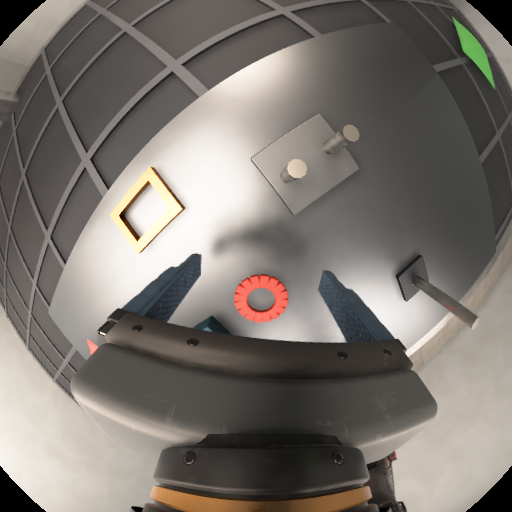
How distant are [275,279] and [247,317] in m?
0.066

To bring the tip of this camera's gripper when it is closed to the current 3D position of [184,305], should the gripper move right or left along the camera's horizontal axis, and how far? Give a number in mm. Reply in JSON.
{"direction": "left", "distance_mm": 108}

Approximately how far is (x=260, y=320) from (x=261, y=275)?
0.216 ft

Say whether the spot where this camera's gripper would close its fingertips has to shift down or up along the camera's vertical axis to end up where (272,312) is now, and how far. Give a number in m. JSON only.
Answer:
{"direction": "down", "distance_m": 0.057}

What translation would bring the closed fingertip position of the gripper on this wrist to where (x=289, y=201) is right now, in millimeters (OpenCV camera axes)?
(30, -77, 1)

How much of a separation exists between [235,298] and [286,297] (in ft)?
0.214

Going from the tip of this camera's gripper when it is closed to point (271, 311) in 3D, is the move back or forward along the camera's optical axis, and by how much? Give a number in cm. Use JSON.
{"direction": "forward", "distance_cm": 4.8}

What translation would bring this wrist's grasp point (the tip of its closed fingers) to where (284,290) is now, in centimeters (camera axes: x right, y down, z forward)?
(3.0, 2.6, 4.1)

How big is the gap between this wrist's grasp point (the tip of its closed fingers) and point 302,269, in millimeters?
65

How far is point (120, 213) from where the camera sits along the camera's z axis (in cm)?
21.7

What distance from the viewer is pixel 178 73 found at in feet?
0.614

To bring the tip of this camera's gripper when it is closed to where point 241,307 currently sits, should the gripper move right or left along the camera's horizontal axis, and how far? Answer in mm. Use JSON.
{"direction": "left", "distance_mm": 25}

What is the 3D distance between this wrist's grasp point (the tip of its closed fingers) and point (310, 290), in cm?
8.5

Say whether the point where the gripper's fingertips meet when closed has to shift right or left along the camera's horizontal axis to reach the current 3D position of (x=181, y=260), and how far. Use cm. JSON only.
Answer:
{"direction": "left", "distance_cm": 10.2}

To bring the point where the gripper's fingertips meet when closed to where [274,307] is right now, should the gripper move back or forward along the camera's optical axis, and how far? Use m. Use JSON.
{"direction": "forward", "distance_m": 0.046}

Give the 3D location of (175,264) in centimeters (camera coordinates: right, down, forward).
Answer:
(-10.6, 1.1, 24.8)

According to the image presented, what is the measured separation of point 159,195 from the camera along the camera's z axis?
222 millimetres

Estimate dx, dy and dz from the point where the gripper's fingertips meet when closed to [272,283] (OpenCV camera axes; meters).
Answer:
(0.014, 0.016, 0.036)

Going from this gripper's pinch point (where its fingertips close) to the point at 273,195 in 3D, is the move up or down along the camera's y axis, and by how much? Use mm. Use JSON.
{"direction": "up", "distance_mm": 87}

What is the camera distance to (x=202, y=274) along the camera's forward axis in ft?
0.823
